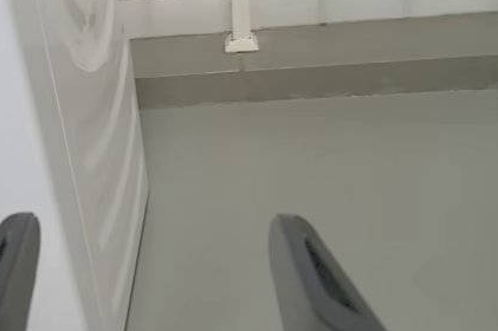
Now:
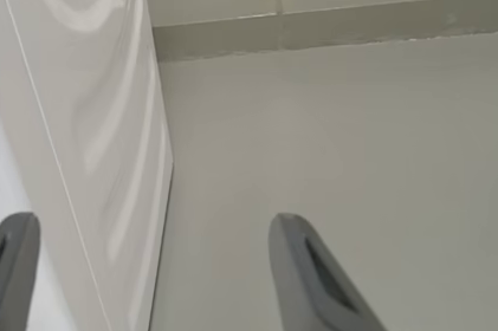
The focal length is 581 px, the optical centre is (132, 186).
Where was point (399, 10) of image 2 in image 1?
[342, 71]
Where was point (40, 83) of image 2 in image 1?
[61, 98]
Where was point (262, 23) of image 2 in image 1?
[227, 77]
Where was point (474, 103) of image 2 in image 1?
[402, 148]
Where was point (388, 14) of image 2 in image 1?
[333, 74]
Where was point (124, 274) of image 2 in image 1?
[110, 262]
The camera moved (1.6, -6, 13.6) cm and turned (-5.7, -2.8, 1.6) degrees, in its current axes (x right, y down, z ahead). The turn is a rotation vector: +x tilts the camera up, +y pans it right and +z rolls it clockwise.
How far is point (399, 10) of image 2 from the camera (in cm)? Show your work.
In image 1: (342, 71)
Lens distortion: small
Without the rotation = (342, 71) rotated by (5.7, 2.8, -1.6) degrees = (376, 0)
Shift in x = 376 − 399 = -23 px
Pixels from centre = 376 − 132 = 244 px
Depth = (focal length × move right − pixels from centre × move ahead) ÷ shift = (581 × 1.6 − 244 × 13.6) ÷ (-23) = (929.6 − 3318.4) ÷ (-23) = -2388.8 ÷ (-23) = 103.9 cm
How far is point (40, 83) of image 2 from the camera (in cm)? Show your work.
In image 1: (61, 98)
Lens distortion: small
Without the rotation = (61, 98) rotated by (5.7, 2.8, -1.6) degrees = (85, 40)
Shift in x = 85 − 40 = 45 px
Pixels from centre = 85 − 132 = -47 px
Depth = (focal length × move right − pixels from centre × move ahead) ÷ shift = (581 × 1.6 − (-47) × 13.6) ÷ 45 = (929.6 − (-639.2)) ÷ 45 = 1568.8 ÷ 45 = 34.9 cm
